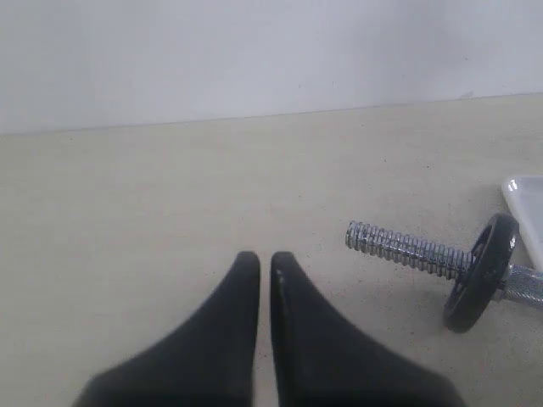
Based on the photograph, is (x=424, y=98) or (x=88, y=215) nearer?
(x=88, y=215)

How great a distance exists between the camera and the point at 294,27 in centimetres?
56.9

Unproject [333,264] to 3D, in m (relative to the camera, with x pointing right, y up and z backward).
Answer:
(0.059, -0.075, -0.387)

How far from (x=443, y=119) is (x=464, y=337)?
0.397 meters

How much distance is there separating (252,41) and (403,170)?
266 mm

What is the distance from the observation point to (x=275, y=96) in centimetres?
63.5

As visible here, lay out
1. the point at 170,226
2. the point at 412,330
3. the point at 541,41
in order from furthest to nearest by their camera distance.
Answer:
the point at 541,41, the point at 170,226, the point at 412,330

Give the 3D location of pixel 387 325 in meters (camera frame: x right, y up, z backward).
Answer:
(0.092, -0.110, -0.330)

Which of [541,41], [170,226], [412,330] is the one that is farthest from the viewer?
[541,41]

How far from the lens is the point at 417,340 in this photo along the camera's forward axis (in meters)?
0.317

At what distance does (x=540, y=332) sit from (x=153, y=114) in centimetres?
53.7

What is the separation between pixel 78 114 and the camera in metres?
0.616

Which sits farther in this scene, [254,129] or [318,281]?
[254,129]

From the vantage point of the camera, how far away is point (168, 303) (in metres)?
0.357

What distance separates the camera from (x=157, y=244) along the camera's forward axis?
42.2 centimetres

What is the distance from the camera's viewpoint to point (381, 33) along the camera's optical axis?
23.35 inches

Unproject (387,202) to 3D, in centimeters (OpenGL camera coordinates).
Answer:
(13.0, -2.0, -46.5)

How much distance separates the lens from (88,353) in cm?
32.0

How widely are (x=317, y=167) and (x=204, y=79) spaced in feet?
0.700

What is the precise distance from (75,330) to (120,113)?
36.7 centimetres

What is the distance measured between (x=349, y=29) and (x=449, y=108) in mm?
216

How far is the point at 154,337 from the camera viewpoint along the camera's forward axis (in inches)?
12.97
